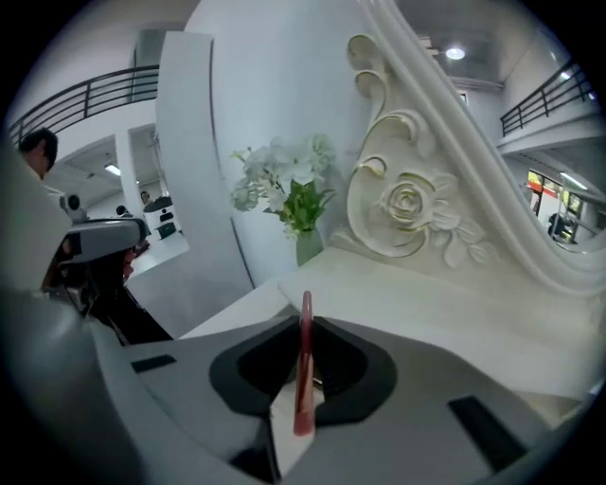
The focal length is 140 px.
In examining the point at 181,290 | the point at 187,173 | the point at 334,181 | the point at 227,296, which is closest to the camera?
the point at 334,181

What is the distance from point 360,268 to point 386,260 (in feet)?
0.14

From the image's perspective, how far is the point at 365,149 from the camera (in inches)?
6.08

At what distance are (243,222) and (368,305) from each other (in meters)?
0.59

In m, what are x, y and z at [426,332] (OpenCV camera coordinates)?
(0.117, 0.083, 0.100)

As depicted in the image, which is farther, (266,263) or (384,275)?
(266,263)

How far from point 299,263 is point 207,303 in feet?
2.40

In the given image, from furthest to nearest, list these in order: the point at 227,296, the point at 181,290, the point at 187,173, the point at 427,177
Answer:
the point at 227,296 → the point at 181,290 → the point at 187,173 → the point at 427,177

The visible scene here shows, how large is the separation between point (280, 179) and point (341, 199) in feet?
0.47

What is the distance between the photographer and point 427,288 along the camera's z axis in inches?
5.77

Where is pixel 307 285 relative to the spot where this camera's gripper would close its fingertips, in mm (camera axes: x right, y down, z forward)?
(10, 0, 76)

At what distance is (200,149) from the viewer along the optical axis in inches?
18.45

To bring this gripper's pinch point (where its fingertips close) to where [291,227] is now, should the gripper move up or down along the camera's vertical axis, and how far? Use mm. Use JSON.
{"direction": "up", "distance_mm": 76}

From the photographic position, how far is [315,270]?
0.681 ft

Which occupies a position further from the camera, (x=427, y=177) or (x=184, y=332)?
(x=184, y=332)

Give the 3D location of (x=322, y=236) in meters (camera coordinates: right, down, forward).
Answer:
(0.037, -0.019, 0.297)

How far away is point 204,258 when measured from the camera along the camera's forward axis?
62.5 cm

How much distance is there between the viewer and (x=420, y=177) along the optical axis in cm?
12.2

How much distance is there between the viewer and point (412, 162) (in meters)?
0.13

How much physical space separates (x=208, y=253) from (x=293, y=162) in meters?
0.70

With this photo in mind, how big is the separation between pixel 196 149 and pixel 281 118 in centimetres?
47.1

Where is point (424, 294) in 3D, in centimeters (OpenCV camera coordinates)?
(14.7, 6.0, 14.0)

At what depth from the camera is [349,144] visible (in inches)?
8.07

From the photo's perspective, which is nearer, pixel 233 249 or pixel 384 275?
pixel 384 275

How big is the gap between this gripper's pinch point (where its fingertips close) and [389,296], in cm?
11.4

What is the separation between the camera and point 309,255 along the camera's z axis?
260 millimetres

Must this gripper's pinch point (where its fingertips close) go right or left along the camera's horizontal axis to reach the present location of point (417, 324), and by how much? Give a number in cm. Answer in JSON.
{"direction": "right", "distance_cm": 11.8}
